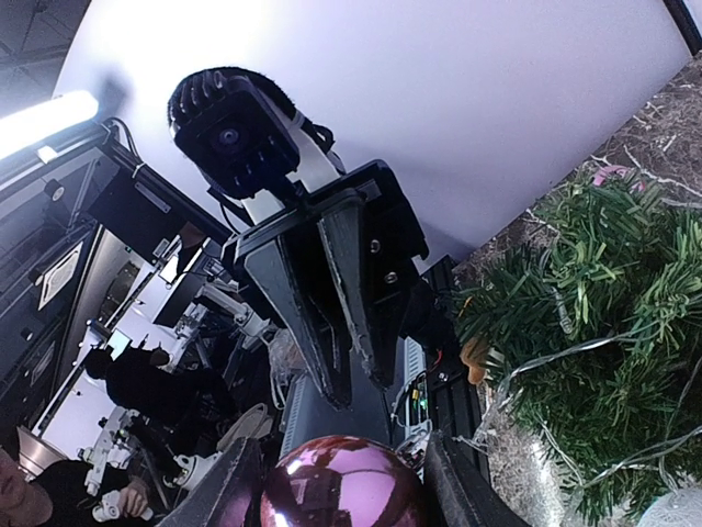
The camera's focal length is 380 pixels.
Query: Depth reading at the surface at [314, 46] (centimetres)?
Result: 55.7
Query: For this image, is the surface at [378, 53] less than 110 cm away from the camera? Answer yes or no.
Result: Yes.
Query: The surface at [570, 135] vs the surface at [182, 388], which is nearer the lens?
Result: surface at [570, 135]
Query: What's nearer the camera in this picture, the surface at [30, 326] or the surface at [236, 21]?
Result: surface at [236, 21]
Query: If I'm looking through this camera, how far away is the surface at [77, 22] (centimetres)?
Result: 190.4
